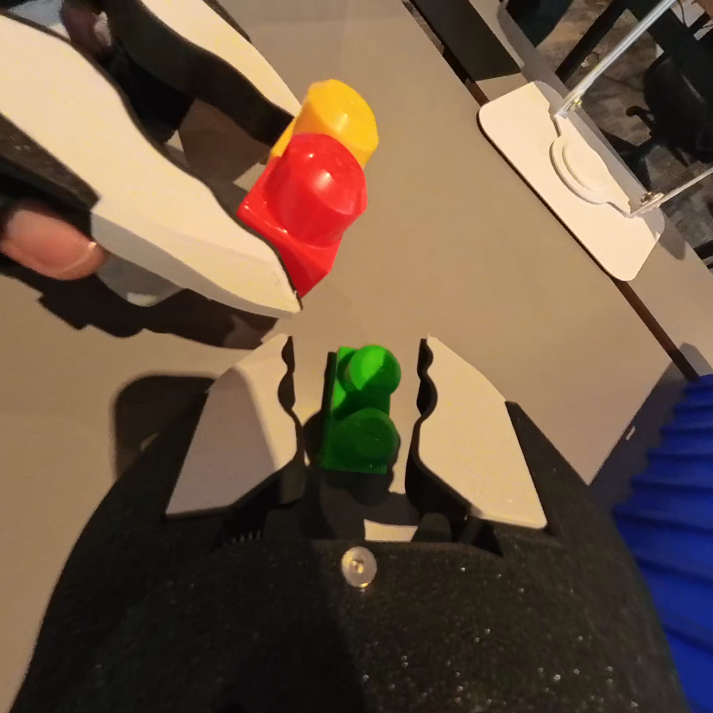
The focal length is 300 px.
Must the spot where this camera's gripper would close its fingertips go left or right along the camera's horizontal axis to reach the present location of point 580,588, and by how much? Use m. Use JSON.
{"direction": "right", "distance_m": 0.039}

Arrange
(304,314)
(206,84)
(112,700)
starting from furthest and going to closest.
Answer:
(304,314) → (206,84) → (112,700)

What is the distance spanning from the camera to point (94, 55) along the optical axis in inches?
3.95

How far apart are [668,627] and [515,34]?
0.579 metres

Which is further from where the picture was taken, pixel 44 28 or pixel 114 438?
pixel 114 438

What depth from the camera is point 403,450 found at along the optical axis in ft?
0.581

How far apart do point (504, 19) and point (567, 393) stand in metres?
0.472

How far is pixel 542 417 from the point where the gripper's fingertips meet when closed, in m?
0.160

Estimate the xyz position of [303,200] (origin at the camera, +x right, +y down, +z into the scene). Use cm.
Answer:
(-1.4, -4.2, 8.1)

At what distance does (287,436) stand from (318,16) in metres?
0.369

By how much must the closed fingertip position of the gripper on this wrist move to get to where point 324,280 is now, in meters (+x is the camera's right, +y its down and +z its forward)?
(-0.021, -0.041, 0.048)

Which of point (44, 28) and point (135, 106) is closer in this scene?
point (44, 28)

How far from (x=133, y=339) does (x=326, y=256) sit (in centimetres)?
11.7

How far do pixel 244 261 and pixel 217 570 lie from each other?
0.238ft

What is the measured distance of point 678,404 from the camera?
264mm

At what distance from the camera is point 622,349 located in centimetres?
26.5

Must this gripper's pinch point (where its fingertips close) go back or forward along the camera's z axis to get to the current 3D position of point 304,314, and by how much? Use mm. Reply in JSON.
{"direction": "forward", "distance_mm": 37}

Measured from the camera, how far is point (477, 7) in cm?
35.9

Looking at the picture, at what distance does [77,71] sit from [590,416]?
0.314 meters

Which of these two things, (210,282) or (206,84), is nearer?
(210,282)

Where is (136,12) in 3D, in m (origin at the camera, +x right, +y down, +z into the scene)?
(-0.064, -0.100, 0.087)

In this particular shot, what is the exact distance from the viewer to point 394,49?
0.285m

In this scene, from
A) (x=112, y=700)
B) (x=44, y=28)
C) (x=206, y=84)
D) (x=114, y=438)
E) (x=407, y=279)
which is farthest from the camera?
(x=407, y=279)

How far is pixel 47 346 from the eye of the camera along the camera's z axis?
13.7cm

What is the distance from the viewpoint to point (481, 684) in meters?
0.039

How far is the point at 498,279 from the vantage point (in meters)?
0.242

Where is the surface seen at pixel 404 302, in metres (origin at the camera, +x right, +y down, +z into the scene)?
(0.033, -0.037, 0.207)
